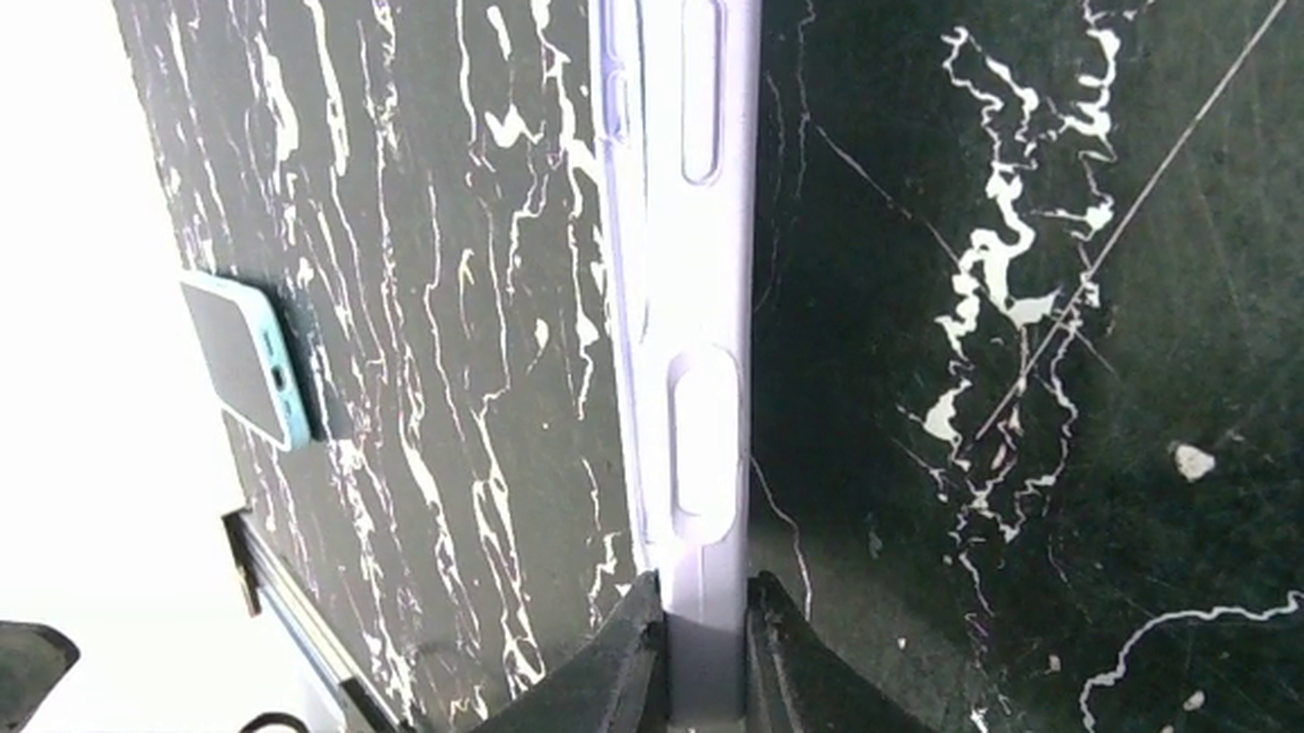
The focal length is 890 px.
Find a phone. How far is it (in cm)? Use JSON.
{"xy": [238, 330], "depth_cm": 40.6}
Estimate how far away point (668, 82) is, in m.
0.09
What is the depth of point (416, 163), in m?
0.24
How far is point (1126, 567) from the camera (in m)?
0.12
